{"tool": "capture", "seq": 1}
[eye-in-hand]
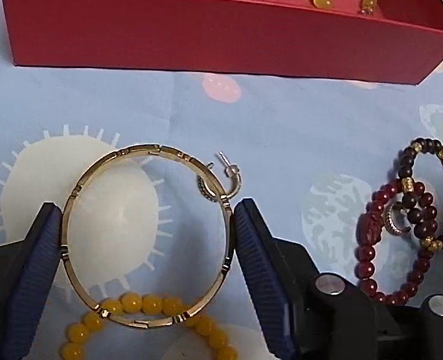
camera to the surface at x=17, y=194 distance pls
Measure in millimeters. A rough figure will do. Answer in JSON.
{"estimate_mm": 136}
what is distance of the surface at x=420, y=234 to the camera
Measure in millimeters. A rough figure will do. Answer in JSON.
{"estimate_mm": 184}
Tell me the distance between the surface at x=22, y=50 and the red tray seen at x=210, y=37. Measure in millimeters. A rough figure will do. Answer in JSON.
{"estimate_mm": 80}
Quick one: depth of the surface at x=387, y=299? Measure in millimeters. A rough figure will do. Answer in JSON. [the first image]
{"estimate_mm": 168}
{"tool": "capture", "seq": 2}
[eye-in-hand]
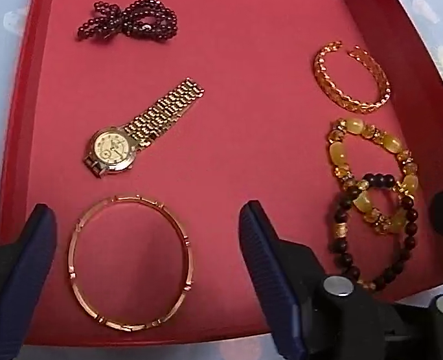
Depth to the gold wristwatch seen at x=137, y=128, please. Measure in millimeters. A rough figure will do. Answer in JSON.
{"estimate_mm": 191}
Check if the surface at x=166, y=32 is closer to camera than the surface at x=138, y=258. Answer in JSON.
{"estimate": false}
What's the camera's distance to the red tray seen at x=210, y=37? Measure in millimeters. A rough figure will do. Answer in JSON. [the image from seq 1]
{"estimate_mm": 160}
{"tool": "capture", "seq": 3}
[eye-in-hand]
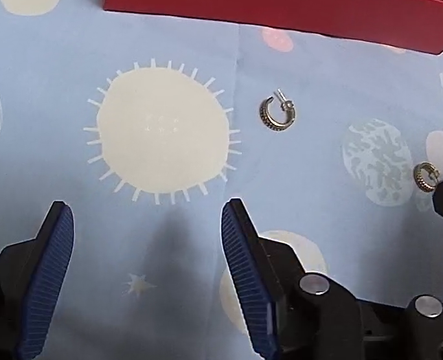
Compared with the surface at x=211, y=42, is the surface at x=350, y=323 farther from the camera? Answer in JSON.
{"estimate": false}
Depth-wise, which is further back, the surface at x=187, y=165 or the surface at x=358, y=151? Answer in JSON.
{"estimate": "surface at x=358, y=151"}
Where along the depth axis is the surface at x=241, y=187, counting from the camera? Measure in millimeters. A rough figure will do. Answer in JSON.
{"estimate_mm": 178}
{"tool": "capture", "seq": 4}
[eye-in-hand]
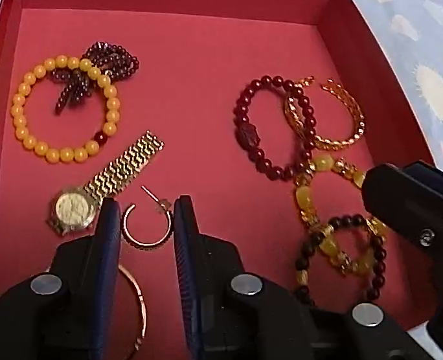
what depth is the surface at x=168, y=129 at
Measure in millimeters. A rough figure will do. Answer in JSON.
{"estimate_mm": 228}
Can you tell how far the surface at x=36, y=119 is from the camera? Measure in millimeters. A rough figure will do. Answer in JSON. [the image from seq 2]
{"estimate_mm": 179}
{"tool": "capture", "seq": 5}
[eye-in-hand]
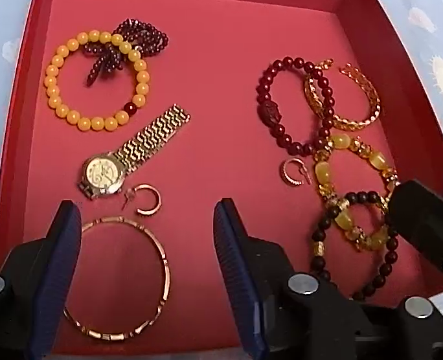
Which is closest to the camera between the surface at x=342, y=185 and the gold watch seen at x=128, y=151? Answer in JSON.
{"estimate": "gold watch seen at x=128, y=151"}
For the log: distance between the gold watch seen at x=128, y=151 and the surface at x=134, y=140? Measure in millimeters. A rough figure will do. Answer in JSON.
{"estimate_mm": 7}
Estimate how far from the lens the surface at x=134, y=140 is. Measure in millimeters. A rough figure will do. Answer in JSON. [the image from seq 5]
{"estimate_mm": 211}
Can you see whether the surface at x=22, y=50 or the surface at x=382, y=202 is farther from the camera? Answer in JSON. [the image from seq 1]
{"estimate": "surface at x=382, y=202"}
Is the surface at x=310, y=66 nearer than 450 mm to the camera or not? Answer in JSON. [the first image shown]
{"estimate": true}
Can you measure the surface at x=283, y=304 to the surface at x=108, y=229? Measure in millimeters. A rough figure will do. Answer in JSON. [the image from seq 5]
{"estimate_mm": 130}
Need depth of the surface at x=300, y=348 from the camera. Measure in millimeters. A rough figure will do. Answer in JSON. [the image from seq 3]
{"estimate_mm": 77}
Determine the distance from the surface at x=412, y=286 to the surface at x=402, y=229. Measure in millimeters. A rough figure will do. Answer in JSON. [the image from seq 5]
{"estimate_mm": 129}
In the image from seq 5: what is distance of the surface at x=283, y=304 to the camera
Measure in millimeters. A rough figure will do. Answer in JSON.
{"estimate_mm": 84}
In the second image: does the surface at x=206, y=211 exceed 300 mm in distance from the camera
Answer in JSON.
{"estimate": false}
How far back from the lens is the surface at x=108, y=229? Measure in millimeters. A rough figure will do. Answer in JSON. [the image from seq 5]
{"estimate_mm": 193}
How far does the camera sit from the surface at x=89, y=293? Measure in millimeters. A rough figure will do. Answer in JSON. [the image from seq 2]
{"estimate_mm": 159}
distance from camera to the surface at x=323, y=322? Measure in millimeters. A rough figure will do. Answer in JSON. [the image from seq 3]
{"estimate_mm": 77}
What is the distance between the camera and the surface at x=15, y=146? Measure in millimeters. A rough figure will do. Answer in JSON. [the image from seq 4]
{"estimate_mm": 193}
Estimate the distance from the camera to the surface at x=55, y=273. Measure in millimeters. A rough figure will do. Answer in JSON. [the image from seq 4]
{"estimate_mm": 87}
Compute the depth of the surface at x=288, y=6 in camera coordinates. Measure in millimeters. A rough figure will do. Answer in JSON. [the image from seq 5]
{"estimate_mm": 300}
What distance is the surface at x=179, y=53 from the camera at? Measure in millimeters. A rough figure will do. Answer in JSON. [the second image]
{"estimate_mm": 225}
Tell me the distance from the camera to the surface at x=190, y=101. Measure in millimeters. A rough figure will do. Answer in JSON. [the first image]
{"estimate_mm": 176}
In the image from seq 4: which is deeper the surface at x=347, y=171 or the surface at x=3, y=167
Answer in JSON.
{"estimate": "surface at x=347, y=171"}
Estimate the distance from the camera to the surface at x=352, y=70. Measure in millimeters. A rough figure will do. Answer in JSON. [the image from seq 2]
{"estimate_mm": 269}
